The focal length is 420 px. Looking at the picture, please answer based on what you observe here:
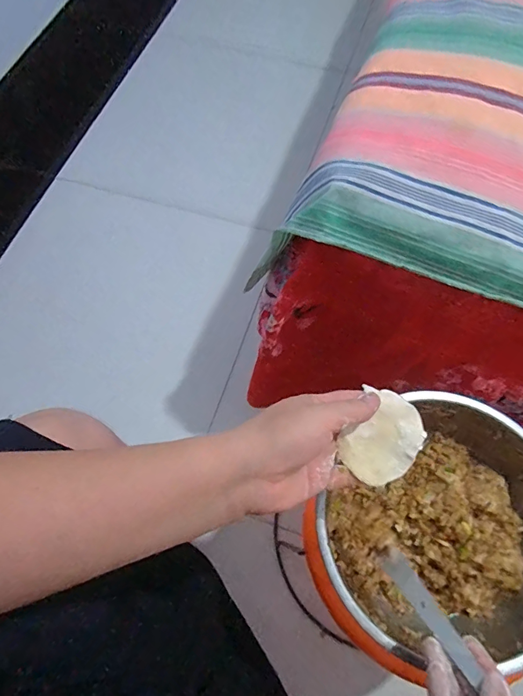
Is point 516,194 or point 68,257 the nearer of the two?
point 516,194

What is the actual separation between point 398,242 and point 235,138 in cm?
109.2

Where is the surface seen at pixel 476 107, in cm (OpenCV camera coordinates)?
(20.4, -22.8, 39.9)

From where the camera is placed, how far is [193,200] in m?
1.382

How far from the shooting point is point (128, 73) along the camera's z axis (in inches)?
46.23

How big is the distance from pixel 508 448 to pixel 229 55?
1.353m

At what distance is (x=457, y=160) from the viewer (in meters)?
0.388

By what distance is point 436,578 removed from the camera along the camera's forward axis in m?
0.406

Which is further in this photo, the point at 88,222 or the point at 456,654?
the point at 88,222

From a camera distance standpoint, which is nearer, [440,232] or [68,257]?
[440,232]

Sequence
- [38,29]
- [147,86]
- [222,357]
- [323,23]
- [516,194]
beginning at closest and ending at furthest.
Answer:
[516,194]
[222,357]
[38,29]
[147,86]
[323,23]

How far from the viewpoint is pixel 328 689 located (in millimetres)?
652

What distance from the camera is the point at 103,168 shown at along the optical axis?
1189 mm

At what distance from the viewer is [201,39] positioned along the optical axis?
1259 millimetres

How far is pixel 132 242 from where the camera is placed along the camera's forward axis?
35.76 inches

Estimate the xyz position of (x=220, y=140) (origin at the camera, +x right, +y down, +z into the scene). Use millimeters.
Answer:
(-128, -649, 1312)

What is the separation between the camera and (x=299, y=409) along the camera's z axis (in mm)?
273

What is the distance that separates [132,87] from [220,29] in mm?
356

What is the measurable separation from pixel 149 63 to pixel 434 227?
116.7 cm

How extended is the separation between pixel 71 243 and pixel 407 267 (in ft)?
2.509

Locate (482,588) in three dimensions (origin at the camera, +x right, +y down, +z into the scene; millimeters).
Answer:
(204, 222, 388)

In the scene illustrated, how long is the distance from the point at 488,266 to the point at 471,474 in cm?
21.2

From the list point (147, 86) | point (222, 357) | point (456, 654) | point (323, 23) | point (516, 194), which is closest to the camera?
point (456, 654)
